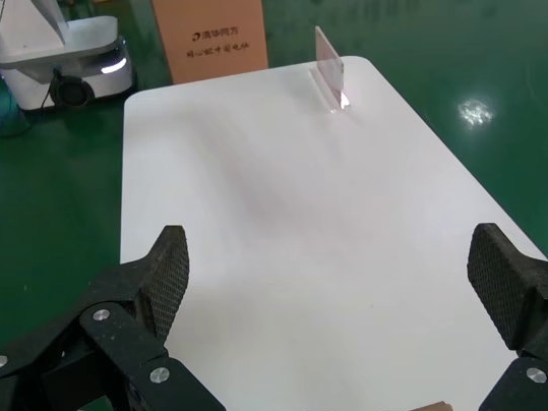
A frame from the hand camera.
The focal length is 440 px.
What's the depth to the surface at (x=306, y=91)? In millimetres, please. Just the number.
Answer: 990
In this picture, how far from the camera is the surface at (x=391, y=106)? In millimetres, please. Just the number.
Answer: 899
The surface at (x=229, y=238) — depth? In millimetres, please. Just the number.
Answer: 704
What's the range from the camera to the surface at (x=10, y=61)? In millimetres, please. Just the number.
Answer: 2189
